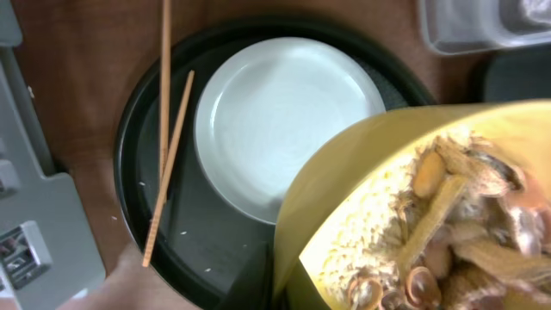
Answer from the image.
Prompt: Does the camera see the point at (184, 294) from a shorter distance than the point at (156, 23)?
Response: No.

Prompt: What's the camera's distance to the point at (31, 178), in cm?
Response: The camera is 30.5 cm from the point at (31, 178).

Prompt: How far is it from the point at (18, 158) over to the point at (275, 49), in cm?
Response: 29.5 cm

Prompt: Depth of the point at (275, 49) from the viewer, in cm?
Response: Depth: 26.3 cm.

